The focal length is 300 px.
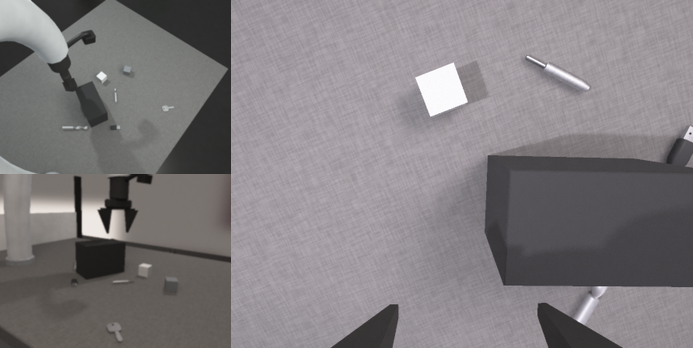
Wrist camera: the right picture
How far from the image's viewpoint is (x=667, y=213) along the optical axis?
0.17 meters

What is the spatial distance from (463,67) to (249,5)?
0.17 m

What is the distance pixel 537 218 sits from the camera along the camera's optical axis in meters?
0.17

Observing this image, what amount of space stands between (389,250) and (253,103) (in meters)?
0.17

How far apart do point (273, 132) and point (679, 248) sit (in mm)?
305

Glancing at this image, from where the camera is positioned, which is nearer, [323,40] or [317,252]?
[323,40]

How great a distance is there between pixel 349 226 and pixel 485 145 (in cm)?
14.0

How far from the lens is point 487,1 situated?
24.0 cm

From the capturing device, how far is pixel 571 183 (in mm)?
168

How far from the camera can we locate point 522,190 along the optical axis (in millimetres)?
167

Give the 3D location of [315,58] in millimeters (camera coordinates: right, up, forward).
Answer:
(-118, 93, 240)

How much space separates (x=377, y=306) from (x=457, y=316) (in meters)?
0.07

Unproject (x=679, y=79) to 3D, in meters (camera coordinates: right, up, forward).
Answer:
(0.185, 0.080, 0.256)

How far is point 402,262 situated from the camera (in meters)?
0.27

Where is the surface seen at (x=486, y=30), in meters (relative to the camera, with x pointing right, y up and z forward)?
(0.020, 0.116, 0.243)

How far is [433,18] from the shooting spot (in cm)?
24.0

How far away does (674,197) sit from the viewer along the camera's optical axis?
17.2cm

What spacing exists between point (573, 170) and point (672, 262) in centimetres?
8.2

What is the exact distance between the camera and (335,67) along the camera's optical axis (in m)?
0.24
